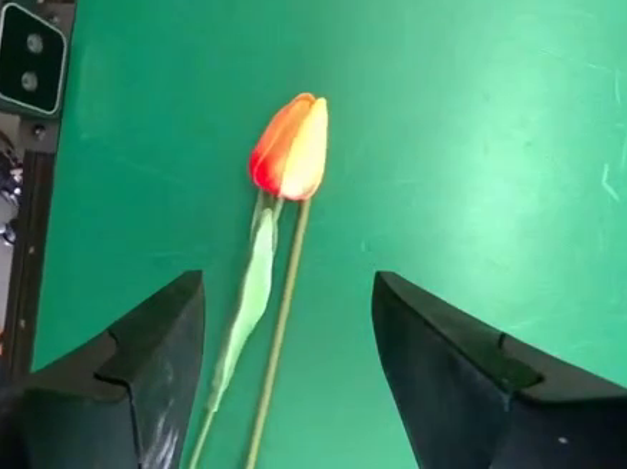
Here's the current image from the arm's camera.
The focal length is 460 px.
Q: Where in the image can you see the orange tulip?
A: (289,147)
